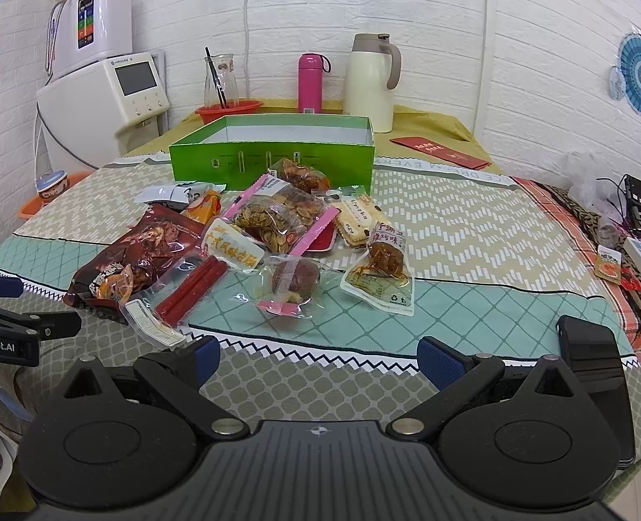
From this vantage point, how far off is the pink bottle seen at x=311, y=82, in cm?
69.5 cm
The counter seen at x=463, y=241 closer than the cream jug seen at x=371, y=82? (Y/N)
Y
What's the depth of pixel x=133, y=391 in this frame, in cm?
7.3 cm
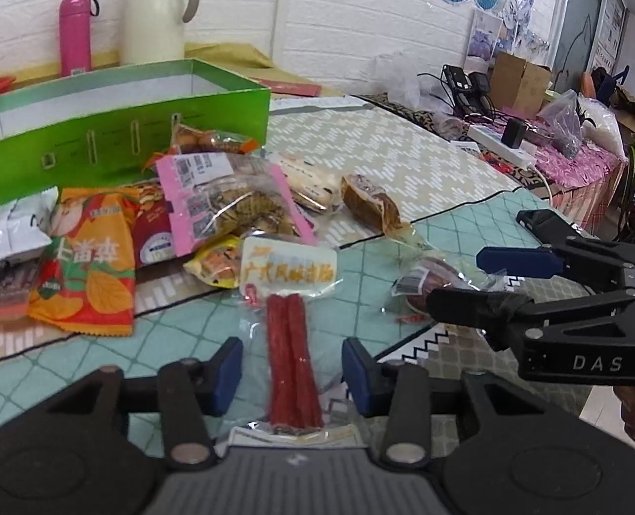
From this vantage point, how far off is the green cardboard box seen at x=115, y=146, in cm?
25.0 cm
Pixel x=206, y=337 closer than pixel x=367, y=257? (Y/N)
Y
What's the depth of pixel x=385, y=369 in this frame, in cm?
10.3 cm
